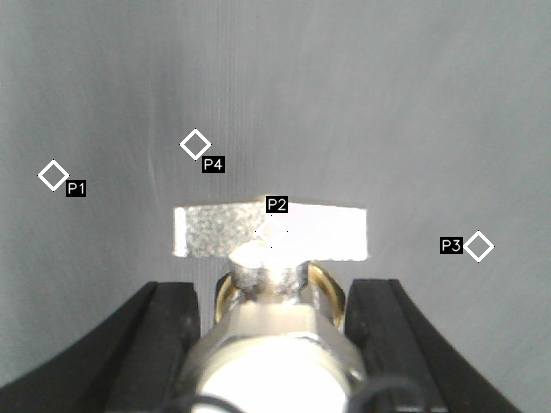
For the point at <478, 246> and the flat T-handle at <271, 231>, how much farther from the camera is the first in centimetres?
13.6
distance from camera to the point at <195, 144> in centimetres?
24.1
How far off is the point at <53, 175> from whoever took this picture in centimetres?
24.6
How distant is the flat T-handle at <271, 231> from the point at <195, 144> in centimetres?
15.4
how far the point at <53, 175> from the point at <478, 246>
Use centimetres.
23.9
